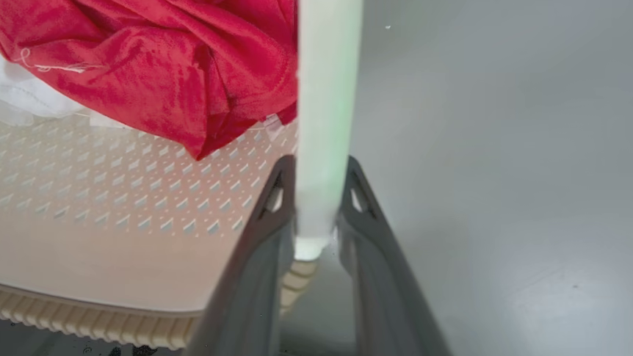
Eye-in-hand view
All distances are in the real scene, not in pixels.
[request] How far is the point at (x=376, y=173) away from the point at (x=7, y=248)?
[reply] 241 mm
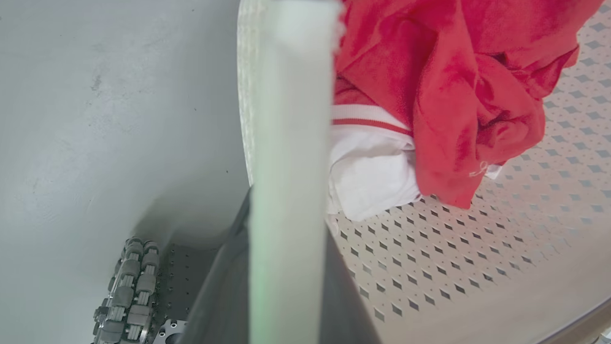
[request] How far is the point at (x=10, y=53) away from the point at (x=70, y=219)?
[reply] 229 mm
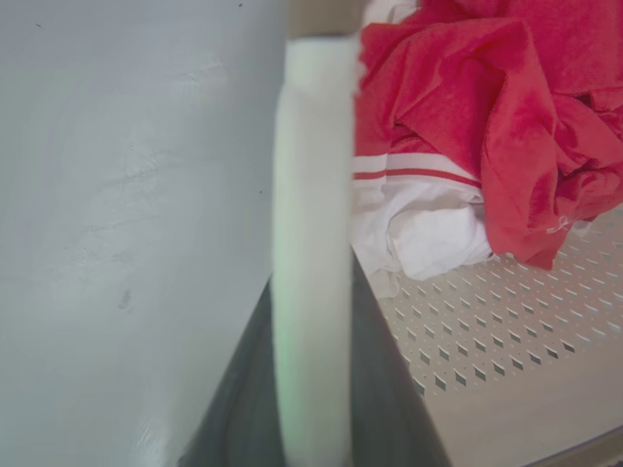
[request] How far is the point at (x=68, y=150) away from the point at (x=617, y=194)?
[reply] 381 mm
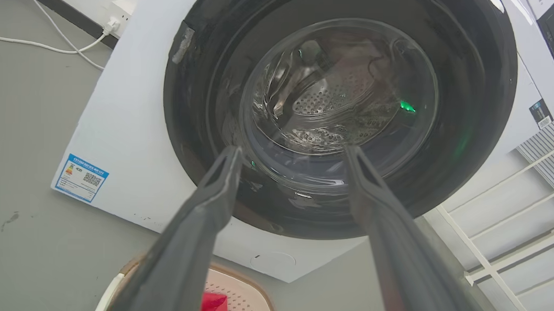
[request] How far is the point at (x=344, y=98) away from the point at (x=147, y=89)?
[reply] 305 mm
